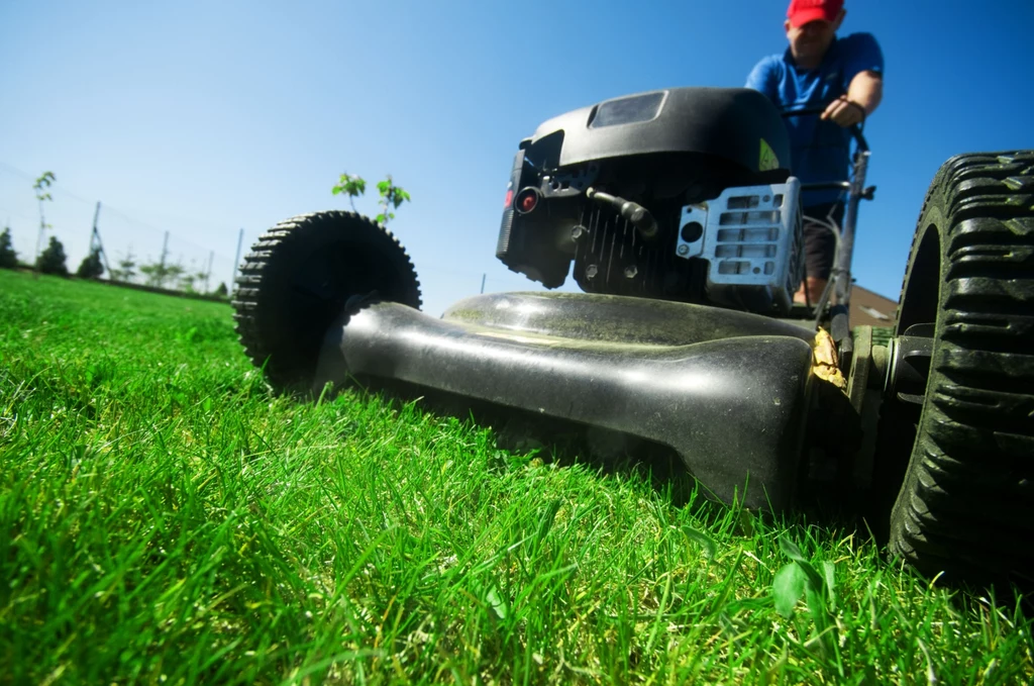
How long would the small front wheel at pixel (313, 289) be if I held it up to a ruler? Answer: 21.3 cm
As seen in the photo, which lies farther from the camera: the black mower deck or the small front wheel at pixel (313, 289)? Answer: the small front wheel
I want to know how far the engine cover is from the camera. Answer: 75.4 cm
